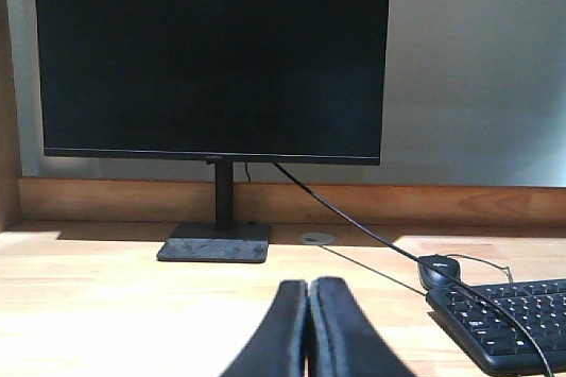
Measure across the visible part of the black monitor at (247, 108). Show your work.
Physical size: about 52.8 cm
Endpoints: (39, 101), (381, 113)
Size in the image = sqrt((381 - 39)^2 + (113 - 101)^2) = 342 px
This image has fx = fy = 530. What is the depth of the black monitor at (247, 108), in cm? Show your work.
Depth = focal length * physical size / size in the image = 530 * 52.8 / 342 = 81.8 cm
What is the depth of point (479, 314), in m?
0.628
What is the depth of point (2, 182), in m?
0.927
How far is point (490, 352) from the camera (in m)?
0.566
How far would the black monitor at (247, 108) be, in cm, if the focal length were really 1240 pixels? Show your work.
Depth = focal length * physical size / size in the image = 1240 * 52.8 / 342 = 191.4 cm
